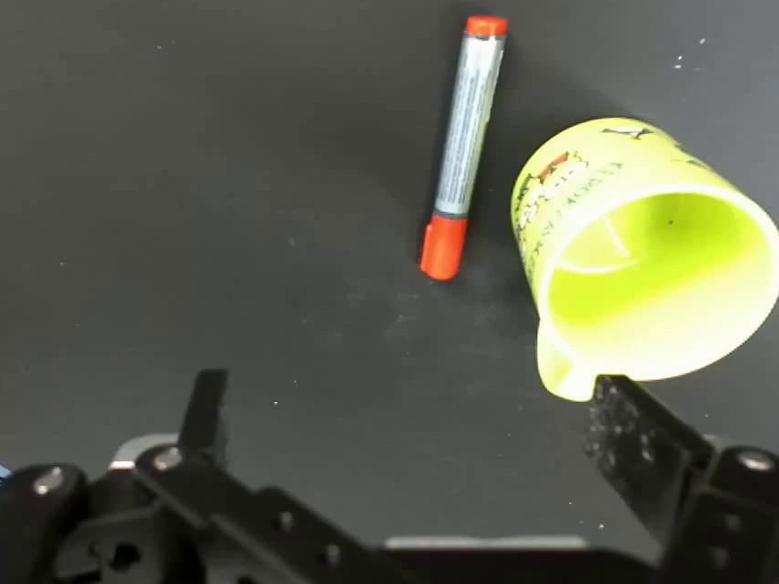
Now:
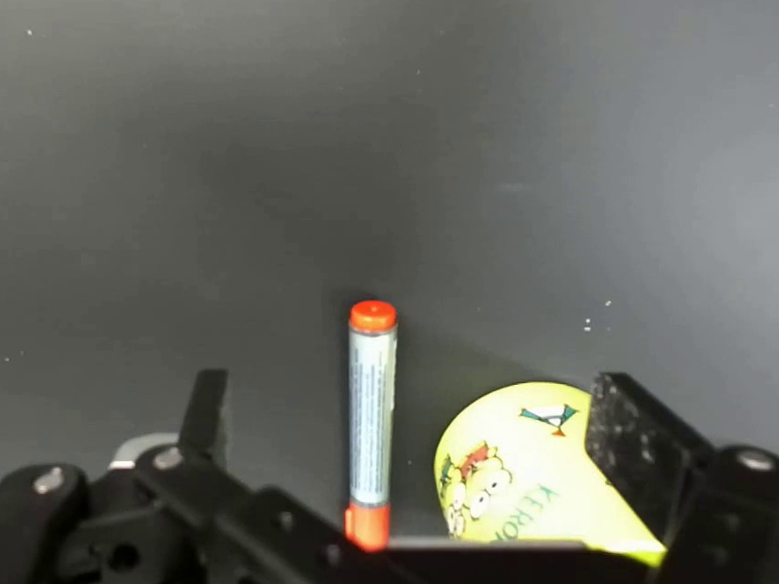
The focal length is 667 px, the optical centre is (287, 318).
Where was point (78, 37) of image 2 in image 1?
out of view
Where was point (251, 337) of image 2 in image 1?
[373, 45]
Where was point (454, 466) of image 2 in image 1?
[533, 177]
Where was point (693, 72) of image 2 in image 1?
out of view
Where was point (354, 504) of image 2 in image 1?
[436, 216]
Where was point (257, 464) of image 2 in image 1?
[357, 176]
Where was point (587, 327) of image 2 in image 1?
[676, 66]
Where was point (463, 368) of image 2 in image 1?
[556, 97]
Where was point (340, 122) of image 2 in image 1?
out of view
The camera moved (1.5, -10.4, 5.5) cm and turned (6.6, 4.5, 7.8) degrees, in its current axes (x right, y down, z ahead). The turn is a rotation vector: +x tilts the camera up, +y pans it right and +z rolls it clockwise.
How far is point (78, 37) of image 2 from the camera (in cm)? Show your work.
Match in image 1: out of view, so can't triangulate
Depth by eye: about 23.2 cm
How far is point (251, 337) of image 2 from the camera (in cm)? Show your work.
Match in image 1: (373, 45)
Lens distortion: small
Without the rotation = (373, 45) rotated by (-6.6, -4.5, -7.8) degrees = (287, 127)
Disparity in y = 127 - 337 = -210 px
Pixels from centre = 127 - 318 = -191 px
Depth = (focal length * move down - pixels from centre * move ahead) / disparity = (667 * (-10.4) - (-191) * 5.5) / (-210) = (-6936.8 - (-1050.5)) / (-210) = -5886.3 / (-210) = 28.0 cm
